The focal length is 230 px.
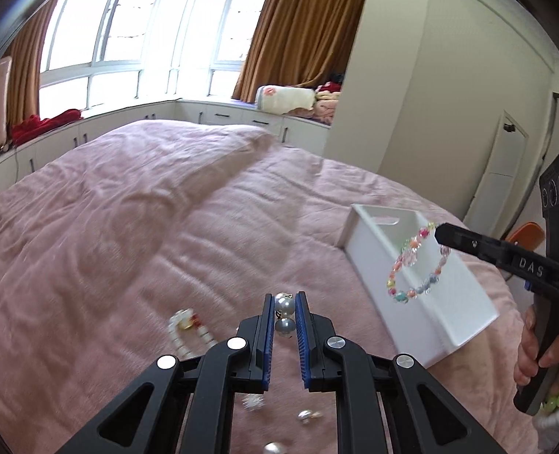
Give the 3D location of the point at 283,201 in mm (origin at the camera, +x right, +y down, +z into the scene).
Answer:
(8, -55, 491)

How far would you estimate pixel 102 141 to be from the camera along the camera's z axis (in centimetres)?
68.8

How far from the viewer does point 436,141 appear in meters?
1.160

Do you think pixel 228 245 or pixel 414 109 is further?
pixel 414 109

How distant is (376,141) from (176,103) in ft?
5.822

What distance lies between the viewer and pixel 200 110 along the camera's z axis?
5.761 ft

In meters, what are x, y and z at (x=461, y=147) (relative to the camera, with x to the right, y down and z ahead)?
(1.255, -0.586, 1.112)

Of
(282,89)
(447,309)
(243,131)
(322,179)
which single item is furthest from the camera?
(282,89)

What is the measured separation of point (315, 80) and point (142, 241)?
1.966 meters

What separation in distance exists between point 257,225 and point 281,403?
28.2cm

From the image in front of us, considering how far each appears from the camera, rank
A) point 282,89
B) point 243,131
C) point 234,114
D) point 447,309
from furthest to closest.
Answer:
1. point 234,114
2. point 282,89
3. point 243,131
4. point 447,309

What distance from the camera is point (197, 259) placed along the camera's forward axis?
0.302 metres

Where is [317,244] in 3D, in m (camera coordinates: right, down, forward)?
(0.070, 0.032, 0.415)

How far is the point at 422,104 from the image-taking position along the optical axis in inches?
41.85

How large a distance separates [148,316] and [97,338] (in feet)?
0.238

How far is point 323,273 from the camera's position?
35.1 cm

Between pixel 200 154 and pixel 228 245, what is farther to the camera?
pixel 200 154

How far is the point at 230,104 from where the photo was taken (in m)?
1.684

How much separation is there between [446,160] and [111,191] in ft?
5.767

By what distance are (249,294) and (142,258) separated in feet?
0.538

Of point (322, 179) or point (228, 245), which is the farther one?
point (322, 179)

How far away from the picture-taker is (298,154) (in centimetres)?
83.1

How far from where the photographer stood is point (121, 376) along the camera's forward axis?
14.6 centimetres
